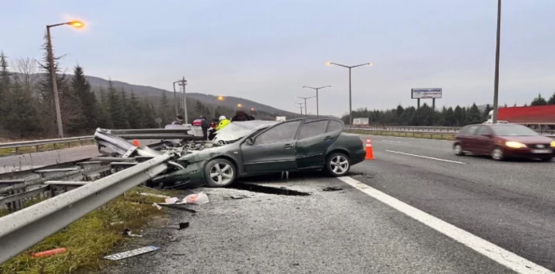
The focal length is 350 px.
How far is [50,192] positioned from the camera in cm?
416

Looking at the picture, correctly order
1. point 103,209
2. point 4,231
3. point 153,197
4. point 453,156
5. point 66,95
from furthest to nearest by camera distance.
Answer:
point 66,95, point 453,156, point 153,197, point 103,209, point 4,231

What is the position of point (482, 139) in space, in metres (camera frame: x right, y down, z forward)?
(7.33, 0.09, 12.49)

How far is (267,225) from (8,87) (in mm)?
58445

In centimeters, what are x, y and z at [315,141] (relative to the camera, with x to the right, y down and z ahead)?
(90, 11, 818)

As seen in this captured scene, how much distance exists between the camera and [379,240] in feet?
12.5

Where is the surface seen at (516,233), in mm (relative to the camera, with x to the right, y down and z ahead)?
(2763, 1112, 4031)

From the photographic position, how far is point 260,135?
7879 millimetres

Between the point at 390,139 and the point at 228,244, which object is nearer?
the point at 228,244

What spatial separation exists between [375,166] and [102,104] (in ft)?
217

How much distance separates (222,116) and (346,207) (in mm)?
8841

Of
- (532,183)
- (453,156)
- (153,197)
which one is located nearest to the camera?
(153,197)

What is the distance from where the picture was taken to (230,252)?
3.46 meters

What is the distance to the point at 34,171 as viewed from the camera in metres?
5.34

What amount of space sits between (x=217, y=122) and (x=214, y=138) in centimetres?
722

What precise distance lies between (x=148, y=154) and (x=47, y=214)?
462 cm

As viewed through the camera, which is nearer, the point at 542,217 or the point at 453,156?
the point at 542,217

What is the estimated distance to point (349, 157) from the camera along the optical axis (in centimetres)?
859

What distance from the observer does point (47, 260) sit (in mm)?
2918

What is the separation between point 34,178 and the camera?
204 inches

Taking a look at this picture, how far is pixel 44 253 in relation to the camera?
3117 mm

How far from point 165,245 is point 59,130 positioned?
21211 millimetres
